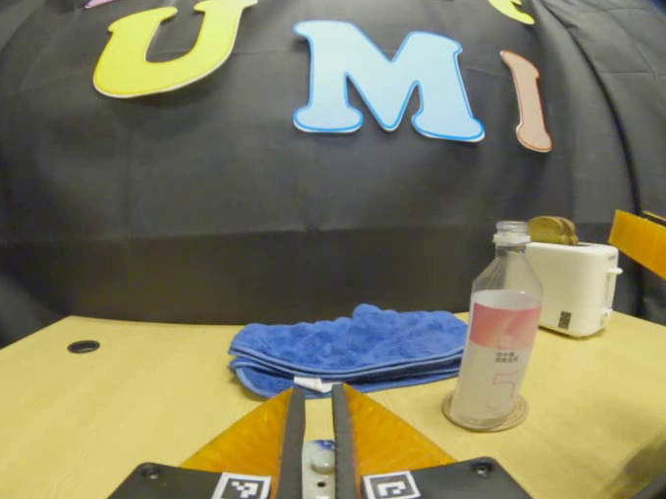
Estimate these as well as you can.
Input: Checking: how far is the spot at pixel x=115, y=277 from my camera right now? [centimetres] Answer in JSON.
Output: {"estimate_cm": 49.9}
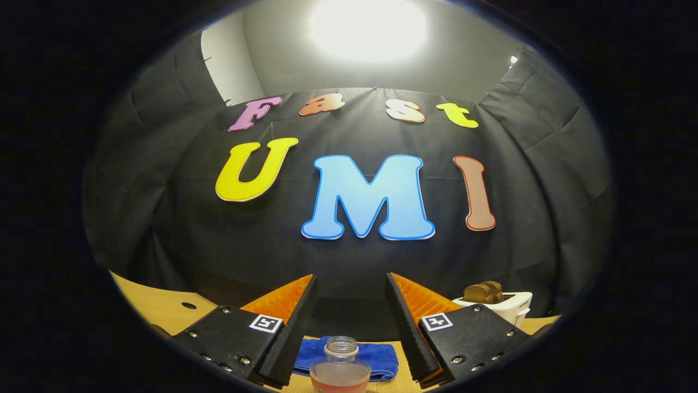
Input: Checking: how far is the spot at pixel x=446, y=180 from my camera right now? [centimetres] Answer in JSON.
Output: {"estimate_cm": 49.7}
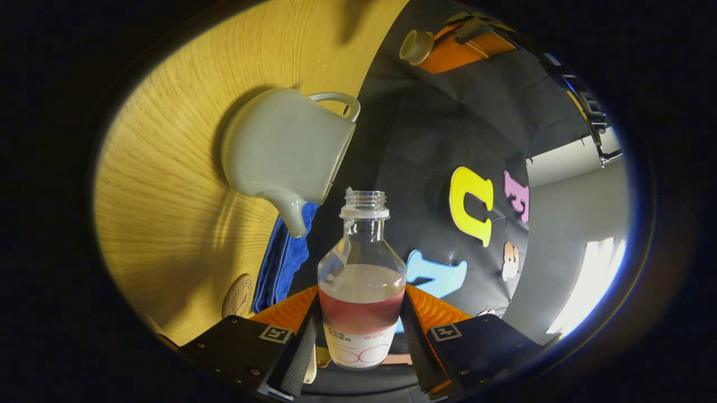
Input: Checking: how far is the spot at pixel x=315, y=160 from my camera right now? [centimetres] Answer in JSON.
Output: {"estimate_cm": 8.9}
